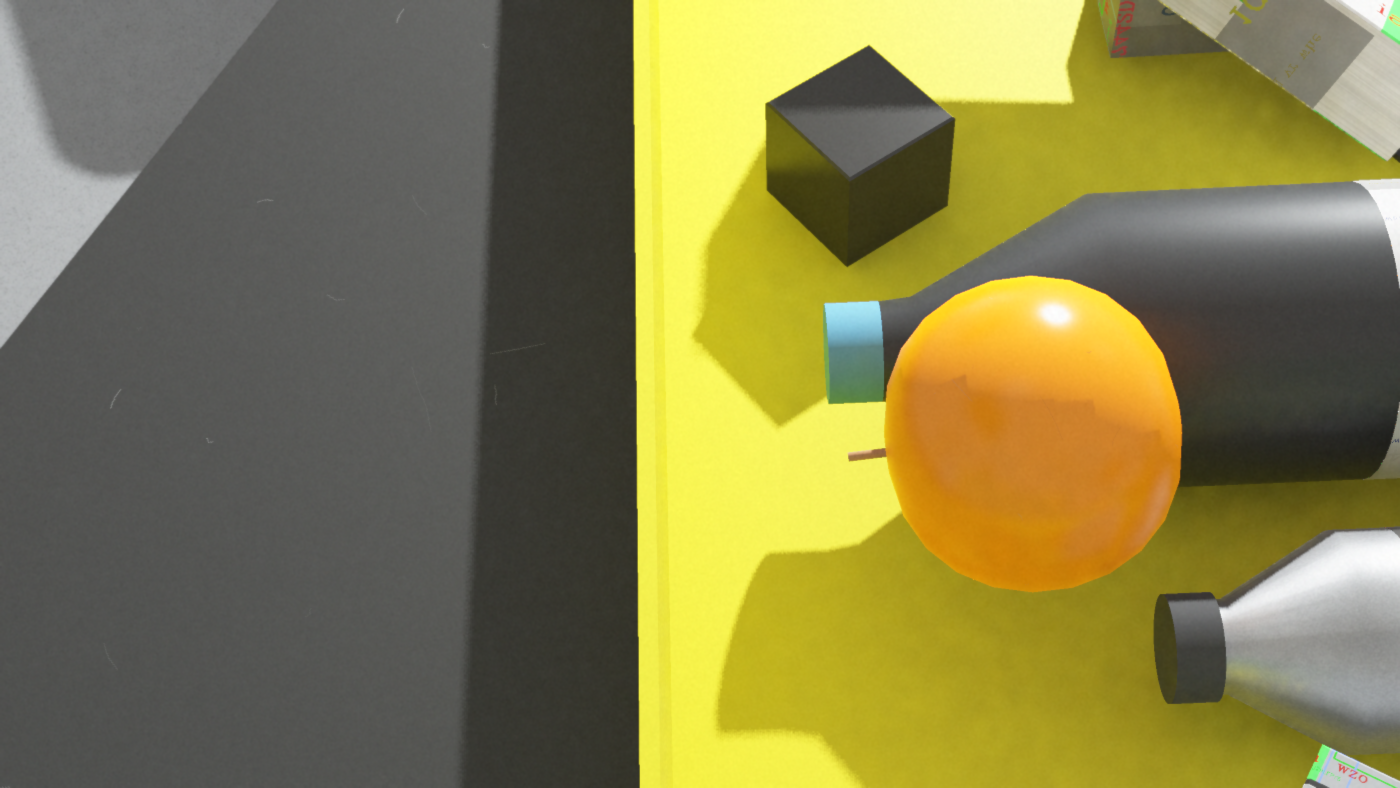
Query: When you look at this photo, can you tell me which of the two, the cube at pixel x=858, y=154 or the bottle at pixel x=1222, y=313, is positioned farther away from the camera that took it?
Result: cube
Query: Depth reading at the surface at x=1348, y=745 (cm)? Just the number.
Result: 53
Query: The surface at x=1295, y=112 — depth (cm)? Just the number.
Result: 71
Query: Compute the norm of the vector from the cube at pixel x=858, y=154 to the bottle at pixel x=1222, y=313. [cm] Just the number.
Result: 14
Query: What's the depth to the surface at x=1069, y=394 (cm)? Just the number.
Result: 48
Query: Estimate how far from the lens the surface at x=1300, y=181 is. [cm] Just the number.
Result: 69
